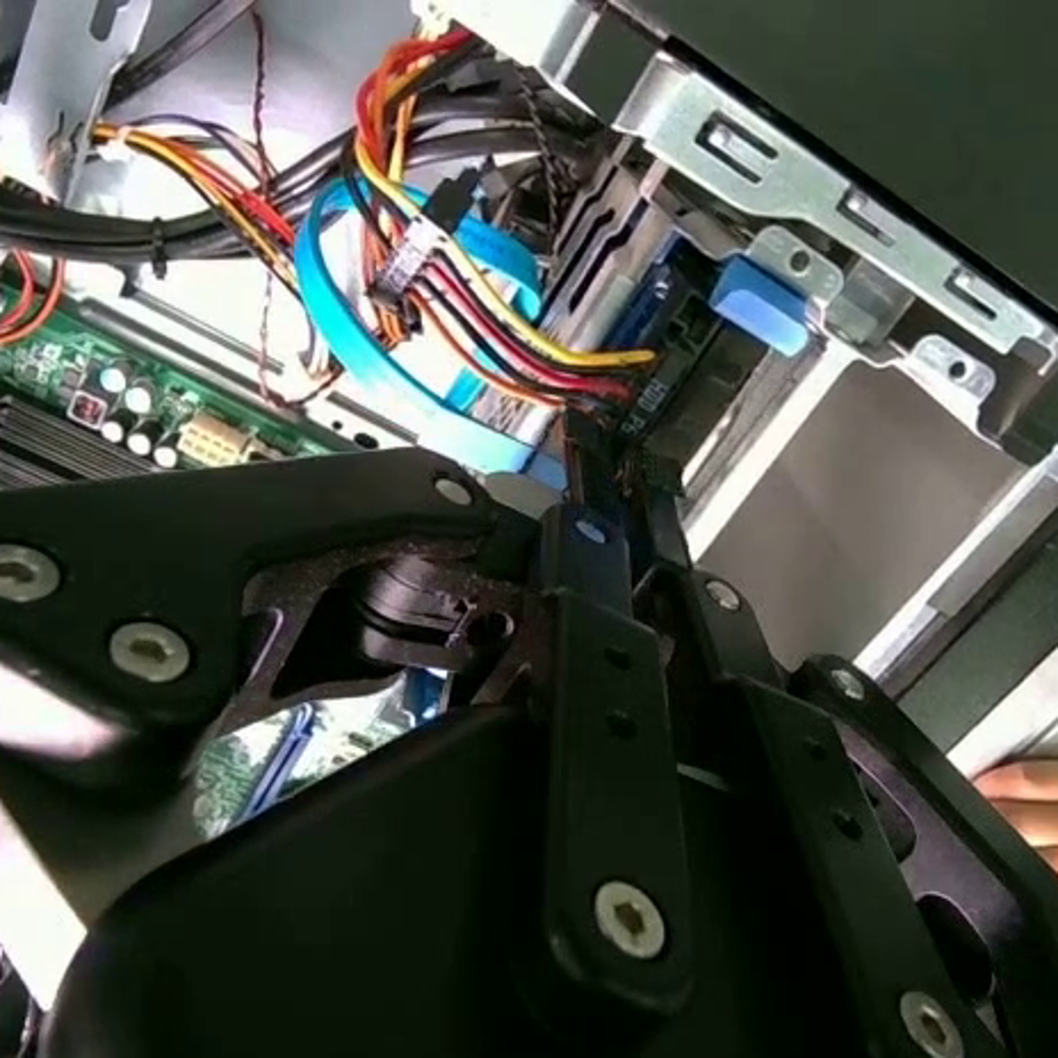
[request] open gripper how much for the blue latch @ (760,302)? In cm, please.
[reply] 1.0 cm
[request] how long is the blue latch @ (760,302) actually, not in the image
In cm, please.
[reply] 1.8 cm
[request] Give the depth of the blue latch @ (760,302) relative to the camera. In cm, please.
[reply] 14.9 cm
